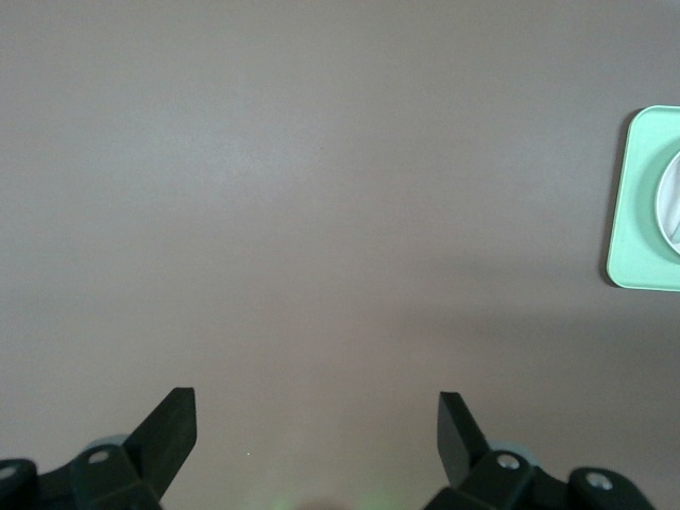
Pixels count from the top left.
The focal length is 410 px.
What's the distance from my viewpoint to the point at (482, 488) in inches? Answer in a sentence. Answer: I'd estimate 3.8 in.
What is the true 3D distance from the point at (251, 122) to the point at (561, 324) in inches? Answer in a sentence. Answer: My estimate is 22.2 in.
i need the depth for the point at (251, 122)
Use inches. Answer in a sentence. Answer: Its depth is about 24.0 in.
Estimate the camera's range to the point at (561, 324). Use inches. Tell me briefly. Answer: 25.0 in, roughly.
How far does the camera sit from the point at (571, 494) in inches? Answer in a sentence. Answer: It's roughly 3.8 in from the lens.
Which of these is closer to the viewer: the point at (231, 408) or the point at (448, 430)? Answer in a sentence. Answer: The point at (448, 430) is in front.
